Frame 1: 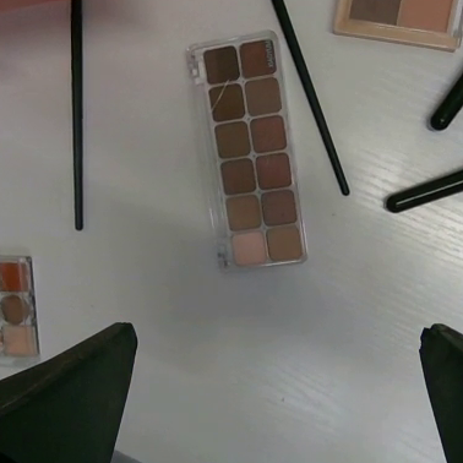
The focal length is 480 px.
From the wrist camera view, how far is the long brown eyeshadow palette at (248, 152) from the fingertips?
Looks like 15.4 centimetres.
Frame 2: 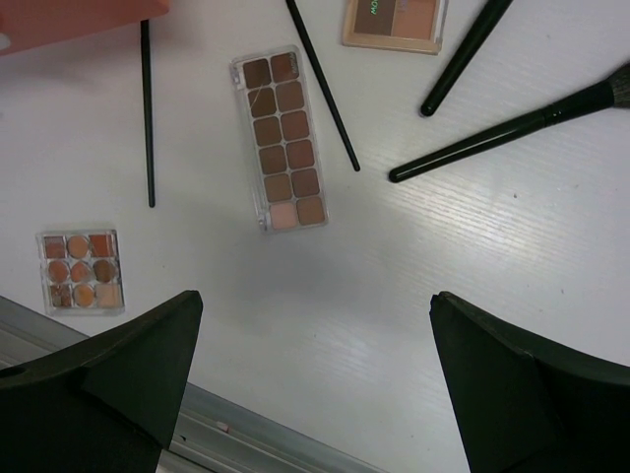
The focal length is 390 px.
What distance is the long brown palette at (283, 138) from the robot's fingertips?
16.9 centimetres in a straight line.
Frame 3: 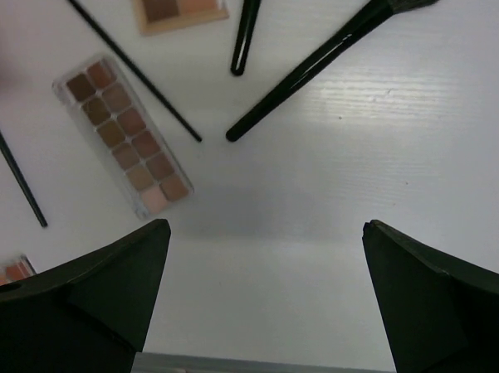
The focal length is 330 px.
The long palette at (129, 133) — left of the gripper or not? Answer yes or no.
yes
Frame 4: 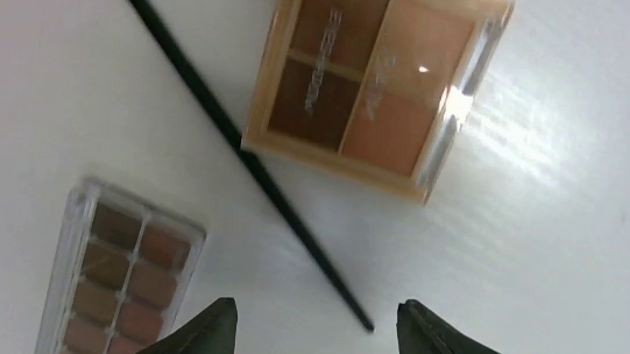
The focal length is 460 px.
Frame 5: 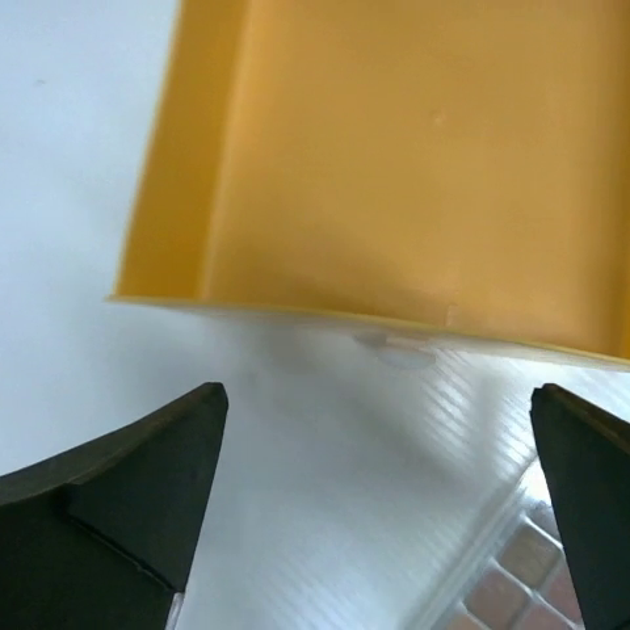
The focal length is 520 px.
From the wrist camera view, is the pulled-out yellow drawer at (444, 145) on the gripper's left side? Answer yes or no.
no
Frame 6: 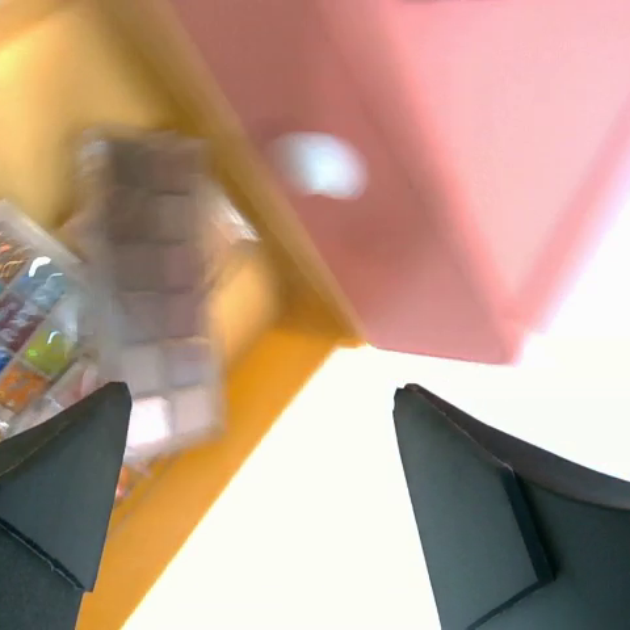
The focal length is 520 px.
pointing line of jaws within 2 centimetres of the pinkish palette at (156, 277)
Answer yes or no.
no
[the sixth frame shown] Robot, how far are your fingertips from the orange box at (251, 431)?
About 8.5 centimetres from the orange box at (251, 431).
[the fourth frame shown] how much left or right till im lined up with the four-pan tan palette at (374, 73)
It's 2.0 centimetres to the right.
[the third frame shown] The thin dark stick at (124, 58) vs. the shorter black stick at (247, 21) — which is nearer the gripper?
the shorter black stick
